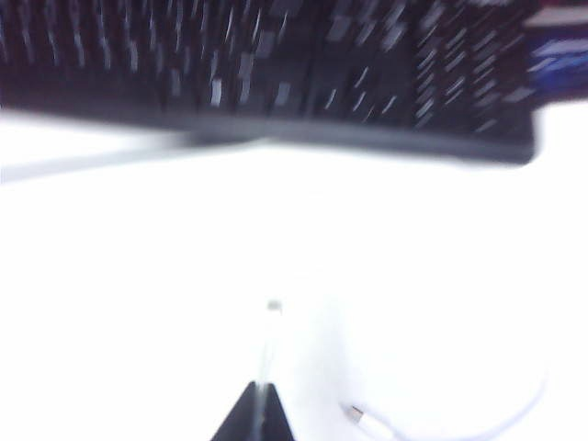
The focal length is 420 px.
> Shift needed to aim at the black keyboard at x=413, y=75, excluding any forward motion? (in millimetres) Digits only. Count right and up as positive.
81, 30
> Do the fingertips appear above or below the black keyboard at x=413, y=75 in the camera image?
below
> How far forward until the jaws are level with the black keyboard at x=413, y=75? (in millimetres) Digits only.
225
